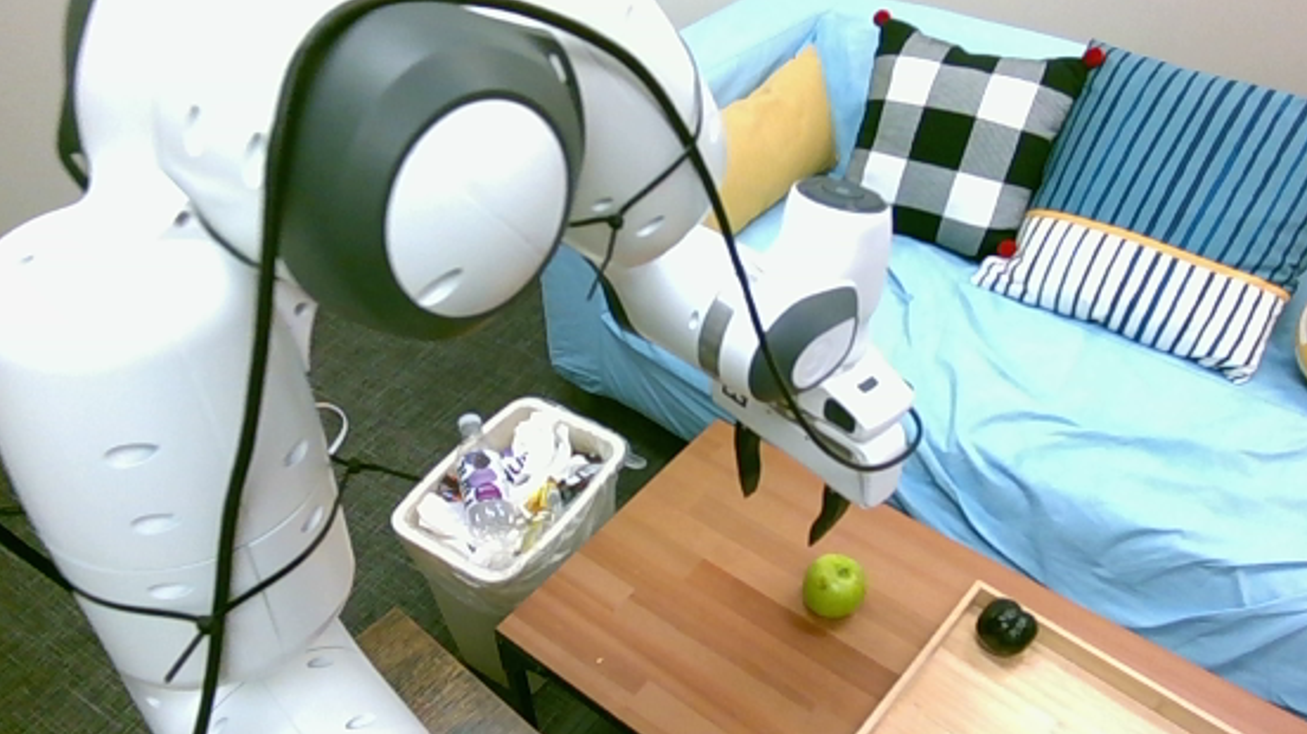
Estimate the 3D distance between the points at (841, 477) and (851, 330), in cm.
16.3
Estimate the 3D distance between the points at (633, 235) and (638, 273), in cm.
21.5
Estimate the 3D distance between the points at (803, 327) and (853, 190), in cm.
12.7
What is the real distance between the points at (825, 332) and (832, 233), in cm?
7.2
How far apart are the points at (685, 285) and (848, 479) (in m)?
0.24
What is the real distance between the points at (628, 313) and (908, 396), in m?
0.24
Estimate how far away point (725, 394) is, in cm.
89.6
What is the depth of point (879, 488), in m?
0.80
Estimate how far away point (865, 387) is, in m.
0.76
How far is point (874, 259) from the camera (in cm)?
69.7
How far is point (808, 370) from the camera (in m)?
0.68
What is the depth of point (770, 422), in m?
0.86
